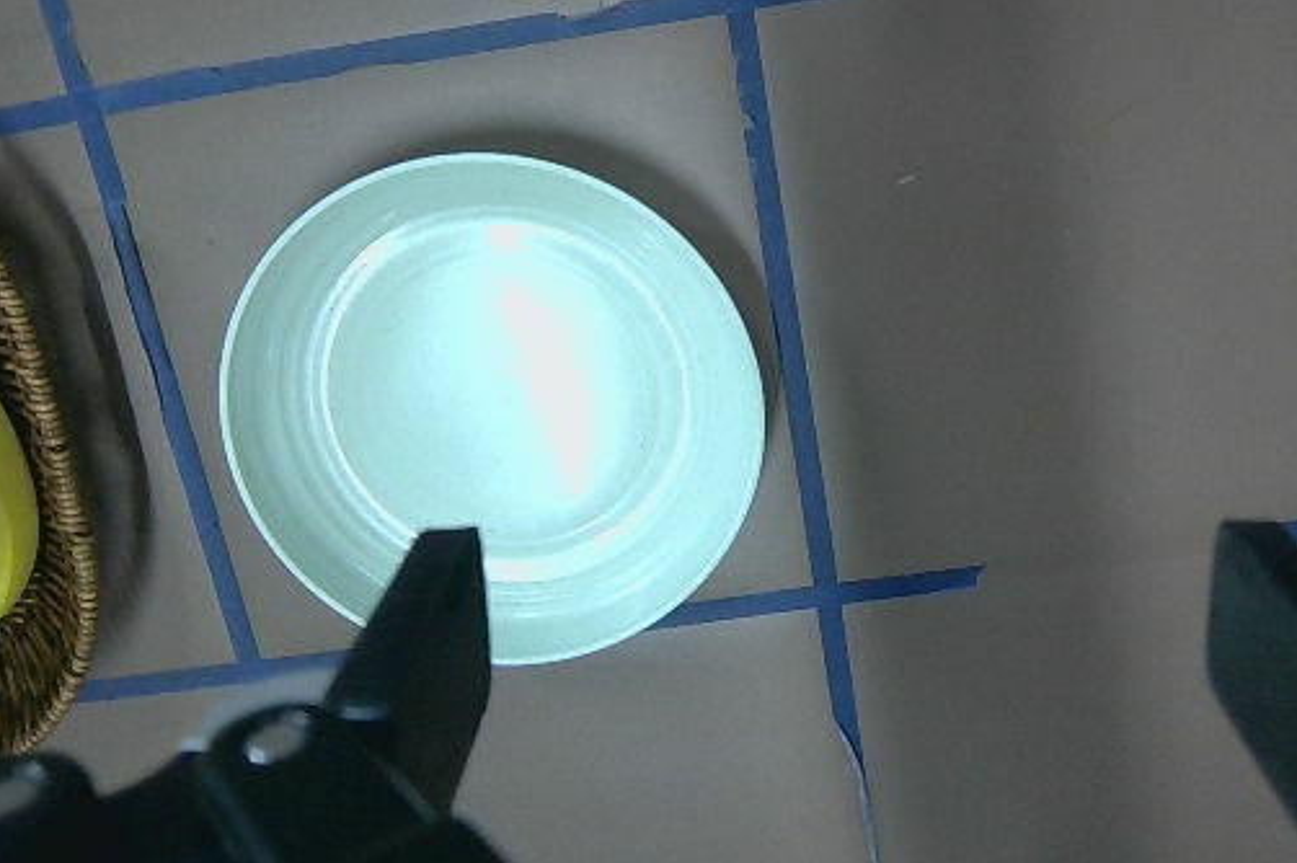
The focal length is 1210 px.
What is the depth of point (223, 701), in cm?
50.0
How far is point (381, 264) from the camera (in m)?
0.44
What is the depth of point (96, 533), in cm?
48.1
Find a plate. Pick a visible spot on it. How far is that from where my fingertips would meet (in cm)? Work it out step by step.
Where the fingertips would meet: at (846, 556), depth ≈ 15.9 cm
Plate: at (484, 342), depth ≈ 45.0 cm
Ahead = object depth − fingertip depth = 45.0 − 15.9 = 29.1 cm
Right of the fingertips ≈ -11.4 cm
Down from the fingertips ≈ -0.9 cm
Straight-line distance = √(ahead² + right² + down²) = √(29.1² + (-11.4)² + (-0.9)²) = 31.3 cm
